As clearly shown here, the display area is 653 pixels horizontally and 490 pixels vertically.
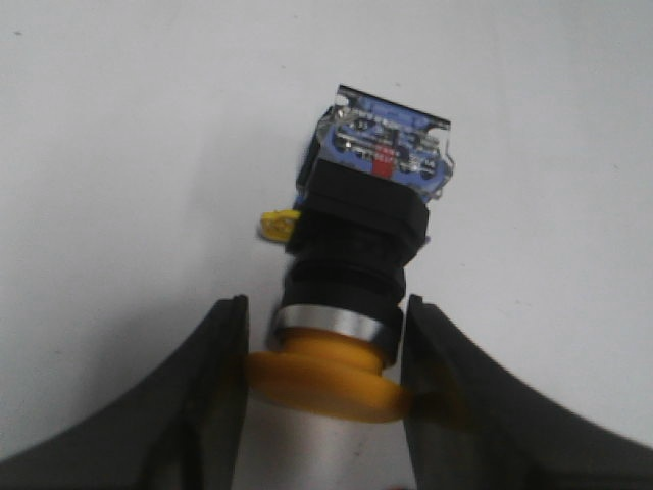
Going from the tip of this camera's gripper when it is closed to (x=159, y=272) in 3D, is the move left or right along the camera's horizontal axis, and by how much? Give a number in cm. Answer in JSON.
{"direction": "left", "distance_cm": 4.0}

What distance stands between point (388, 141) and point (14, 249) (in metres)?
0.092

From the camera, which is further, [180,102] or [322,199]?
[180,102]

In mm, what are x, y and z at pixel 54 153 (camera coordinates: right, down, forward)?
(-68, -18, 127)

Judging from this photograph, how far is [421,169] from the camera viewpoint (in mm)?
125

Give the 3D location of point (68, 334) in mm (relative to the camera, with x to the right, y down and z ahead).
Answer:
(-58, 25, 113)

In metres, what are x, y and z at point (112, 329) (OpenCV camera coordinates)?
(-0.049, 0.024, 0.116)

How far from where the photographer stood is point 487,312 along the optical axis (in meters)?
0.144

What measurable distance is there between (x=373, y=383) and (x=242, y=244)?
0.054m

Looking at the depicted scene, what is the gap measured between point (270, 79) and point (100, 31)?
4.9 centimetres

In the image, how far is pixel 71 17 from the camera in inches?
5.56

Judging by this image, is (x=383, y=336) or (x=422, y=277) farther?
(x=422, y=277)

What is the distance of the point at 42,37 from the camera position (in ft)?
0.449

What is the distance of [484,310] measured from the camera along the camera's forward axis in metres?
0.144

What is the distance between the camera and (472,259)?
0.487 ft

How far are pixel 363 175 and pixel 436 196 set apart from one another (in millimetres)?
20

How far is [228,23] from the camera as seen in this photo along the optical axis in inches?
6.11

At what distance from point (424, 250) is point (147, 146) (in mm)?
82

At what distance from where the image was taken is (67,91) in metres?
0.133

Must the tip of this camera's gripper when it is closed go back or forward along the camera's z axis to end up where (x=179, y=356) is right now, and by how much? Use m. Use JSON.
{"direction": "back", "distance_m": 0.027}

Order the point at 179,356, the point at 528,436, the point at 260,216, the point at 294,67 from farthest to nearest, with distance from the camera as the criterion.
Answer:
the point at 294,67 → the point at 260,216 → the point at 179,356 → the point at 528,436

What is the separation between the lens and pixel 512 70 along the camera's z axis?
18.5cm

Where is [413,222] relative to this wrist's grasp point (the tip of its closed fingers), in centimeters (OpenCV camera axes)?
(2.1, -3.4, 0.2)

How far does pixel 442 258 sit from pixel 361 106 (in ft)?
0.162

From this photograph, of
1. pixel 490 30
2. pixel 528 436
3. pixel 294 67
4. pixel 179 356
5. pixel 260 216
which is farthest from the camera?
pixel 490 30

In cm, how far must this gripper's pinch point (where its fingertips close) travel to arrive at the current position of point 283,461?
2.4

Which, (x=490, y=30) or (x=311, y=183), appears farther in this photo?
(x=490, y=30)
